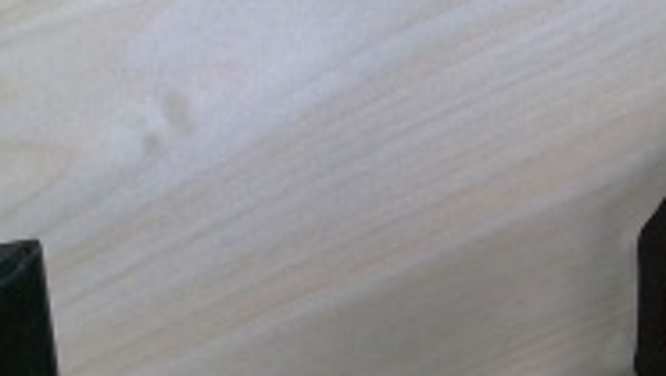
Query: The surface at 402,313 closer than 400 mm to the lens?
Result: Yep
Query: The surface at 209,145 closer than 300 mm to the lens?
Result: Yep
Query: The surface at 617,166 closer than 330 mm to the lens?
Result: Yep
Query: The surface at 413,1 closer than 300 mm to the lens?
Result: Yep
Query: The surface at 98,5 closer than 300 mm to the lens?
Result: Yep
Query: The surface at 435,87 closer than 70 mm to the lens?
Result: Nope
